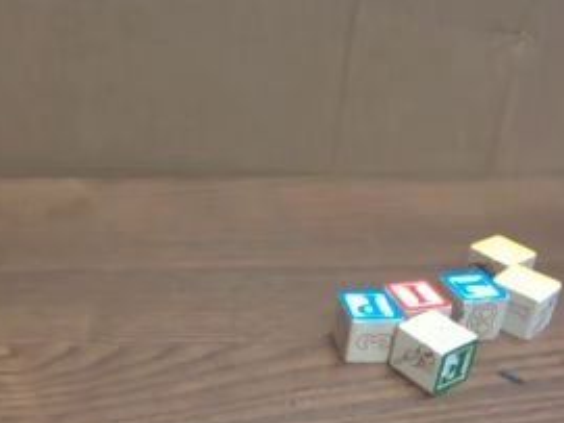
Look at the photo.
Q: Tell me the distance between the camera and the surface at (198, 161). Use inches.
A: 24.5 inches
Q: How far does the surface at (450, 71) lie from the point of view of this shot? Use inches.
A: 24.7 inches
Q: Going by depth from the camera, is the surface at (9, 257) the nearer one relative to the surface at (269, 63)? Return a boolean.
A: true
Q: Taking depth into account, what's the distance between the surface at (9, 257) and the surface at (452, 276)? Use inches.
A: 11.8 inches
Q: How far off is the surface at (436, 78) from whoever took this picture? Use inches.
A: 24.7 inches
Q: So which is further, the surface at (452, 276) or the surface at (419, 65)?
A: the surface at (419, 65)
Q: what's the real distance the surface at (269, 63) to the surface at (419, 65)
Use inches.
A: 5.1 inches
